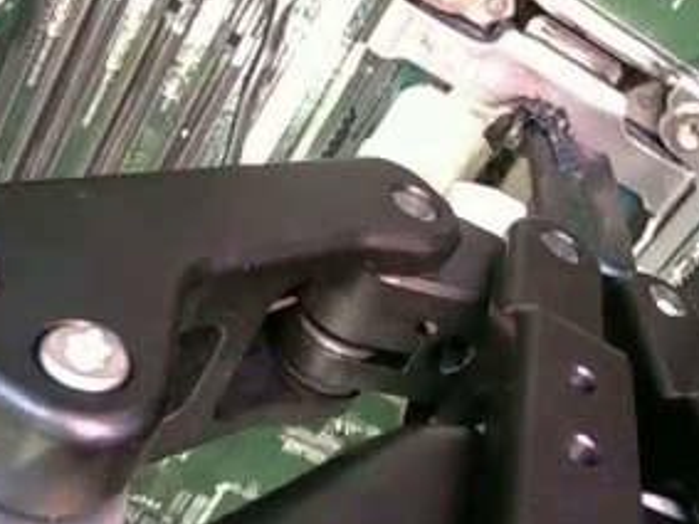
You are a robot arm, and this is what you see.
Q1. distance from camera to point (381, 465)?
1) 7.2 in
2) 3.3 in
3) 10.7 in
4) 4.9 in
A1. 2

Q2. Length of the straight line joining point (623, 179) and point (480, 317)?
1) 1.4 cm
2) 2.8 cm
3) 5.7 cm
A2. 3

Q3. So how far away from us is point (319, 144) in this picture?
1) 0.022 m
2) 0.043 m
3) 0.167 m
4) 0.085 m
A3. 3

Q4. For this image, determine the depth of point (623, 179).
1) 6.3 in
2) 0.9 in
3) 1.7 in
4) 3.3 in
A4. 1

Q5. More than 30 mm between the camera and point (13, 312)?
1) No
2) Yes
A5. 2

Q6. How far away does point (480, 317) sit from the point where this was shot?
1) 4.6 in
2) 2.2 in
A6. 1

